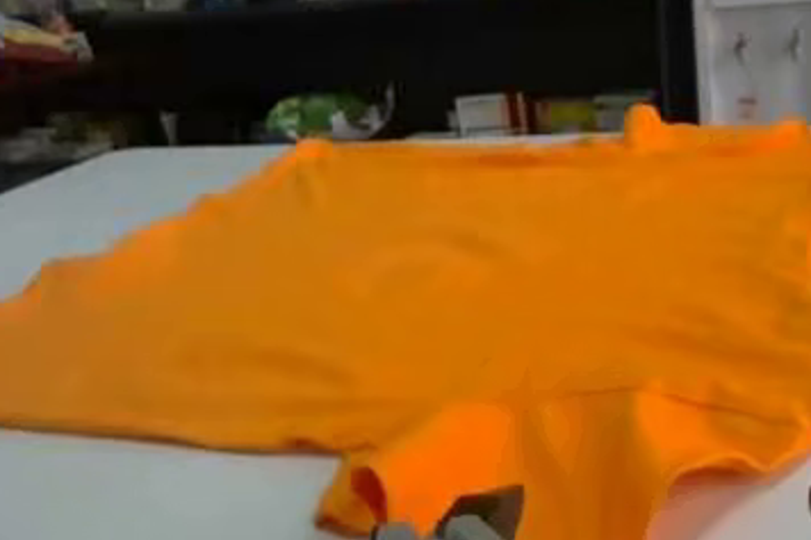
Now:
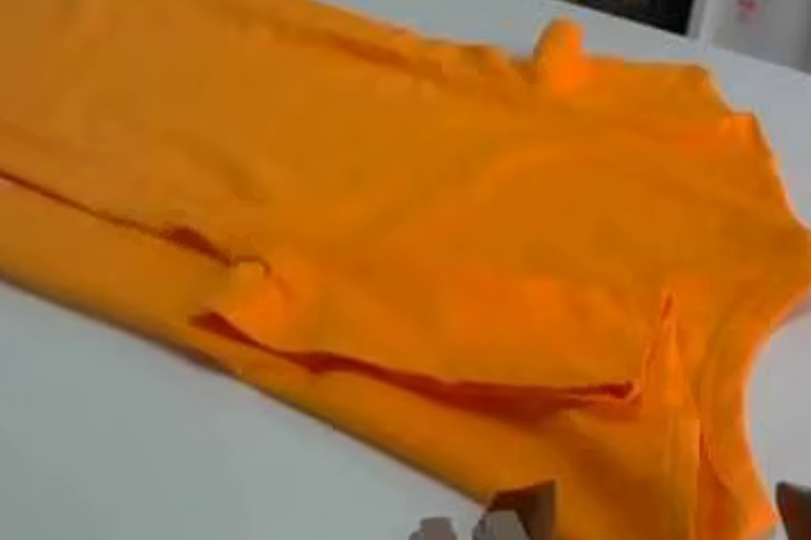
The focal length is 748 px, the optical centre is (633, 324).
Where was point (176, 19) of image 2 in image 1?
[304, 235]
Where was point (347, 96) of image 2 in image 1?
[462, 251]
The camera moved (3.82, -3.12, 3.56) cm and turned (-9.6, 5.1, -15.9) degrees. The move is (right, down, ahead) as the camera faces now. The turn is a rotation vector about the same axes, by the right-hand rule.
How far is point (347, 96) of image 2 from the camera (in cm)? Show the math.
Same point in image 1: (462, 251)
Lens distortion: small
Corrected for the turn = (462, 251) rotated by (9.6, -5.1, 15.9) degrees = (430, 62)
Shift in x = 430 − 347 = 83 px
Pixels from centre = 430 − 633 = -203 px
Depth = (focal length × move right − pixels from centre × move ahead) ÷ shift = (748 × 3.82 − (-203) × 3.56) ÷ 83 = (2857.36 − (-722.68)) ÷ 83 = 3580.04 ÷ 83 = 43.1 cm
